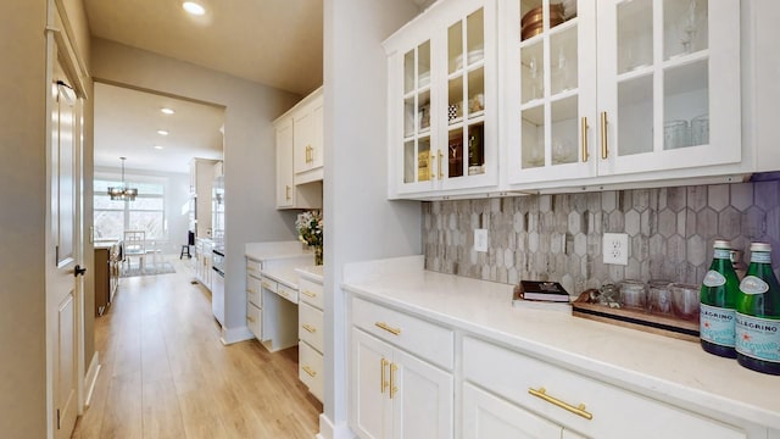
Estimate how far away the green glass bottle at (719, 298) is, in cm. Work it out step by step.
Edge pixels: (721, 239), (715, 355)
Real span ≈ 30.5 cm
Span in the image = √((721 − 715)² + (355 − 239)²) = 116 px
Focal length ≈ 320 px
Depth = focal length × real span / span in the image = 320 × 30.5 / 116 = 84.1 cm
